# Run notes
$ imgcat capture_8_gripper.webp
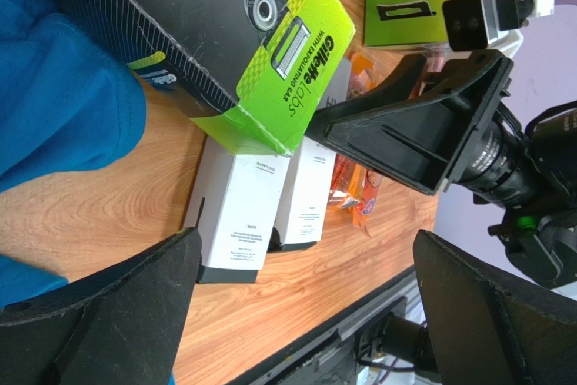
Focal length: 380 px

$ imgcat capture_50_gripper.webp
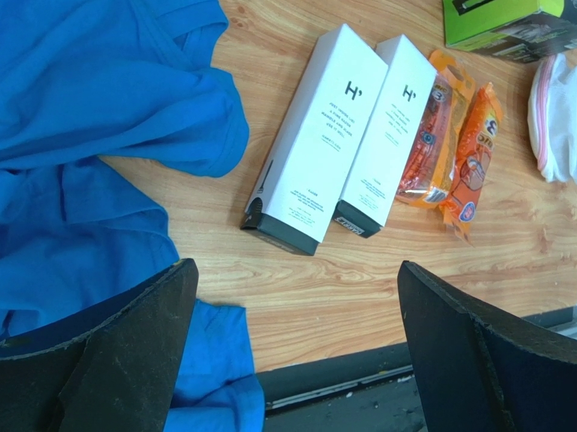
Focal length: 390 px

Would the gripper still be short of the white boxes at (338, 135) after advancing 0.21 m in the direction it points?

nope

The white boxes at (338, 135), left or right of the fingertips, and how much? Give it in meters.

0.030 right

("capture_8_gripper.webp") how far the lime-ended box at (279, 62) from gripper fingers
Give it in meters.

0.096

